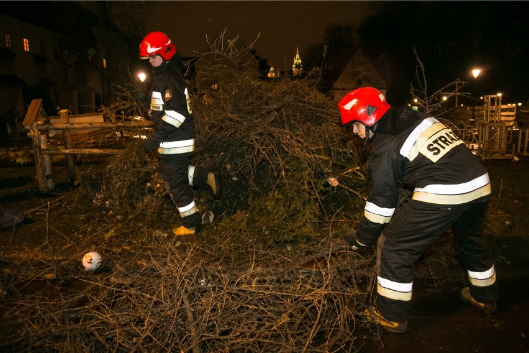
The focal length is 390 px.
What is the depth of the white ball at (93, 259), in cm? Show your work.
Edges: (81, 260), (102, 260)
Actual size ≈ 22.7 cm
Size in the image = 102 - 81 = 21 px
Depth = focal length · actual size / size in the image = 390 · 22.7 / 21 = 421.6 cm
